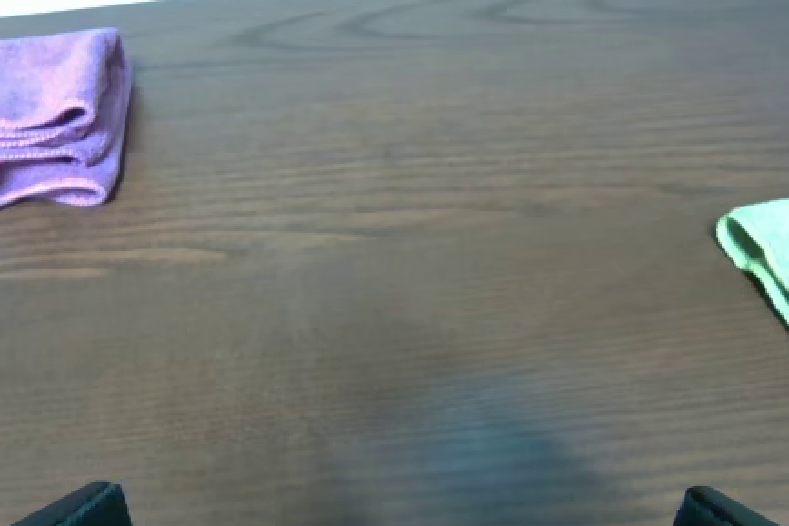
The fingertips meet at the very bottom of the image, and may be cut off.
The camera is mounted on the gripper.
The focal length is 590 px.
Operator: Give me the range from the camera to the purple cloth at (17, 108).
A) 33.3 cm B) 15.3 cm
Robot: A
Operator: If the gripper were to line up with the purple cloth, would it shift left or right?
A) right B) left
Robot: B
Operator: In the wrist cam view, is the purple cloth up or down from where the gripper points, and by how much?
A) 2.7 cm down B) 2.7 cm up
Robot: B
